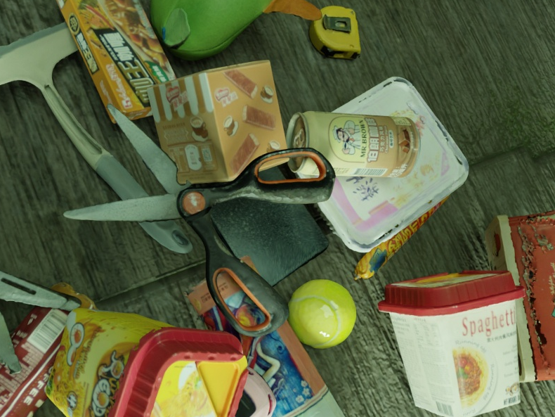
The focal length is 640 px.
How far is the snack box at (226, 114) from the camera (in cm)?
59.2
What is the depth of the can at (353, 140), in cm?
60.4
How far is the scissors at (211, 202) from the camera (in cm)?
52.6
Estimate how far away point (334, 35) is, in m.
0.712
